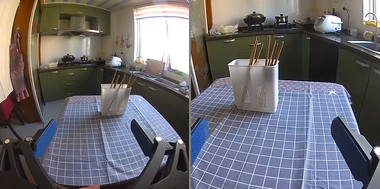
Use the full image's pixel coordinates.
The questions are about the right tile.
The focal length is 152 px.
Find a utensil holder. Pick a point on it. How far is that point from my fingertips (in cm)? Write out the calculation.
Where the fingertips would meet: pixel (269, 119), depth ~ 12.9 cm
Utensil holder: pixel (255, 85), depth ~ 44.0 cm
Forward = object depth - fingertip depth = 44.0 - 12.9 = 31.1 cm
Right of the fingertips ~ -3.7 cm
Down from the fingertips ~ -1.4 cm
Total distance = sqrt(forward**2 + right**2 + down**2) = sqrt(31.1**2 + (-3.7)**2 + (-1.4)**2) = 31.4 cm
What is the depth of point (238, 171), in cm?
27.8
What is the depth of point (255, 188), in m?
0.237
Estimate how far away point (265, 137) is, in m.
0.375
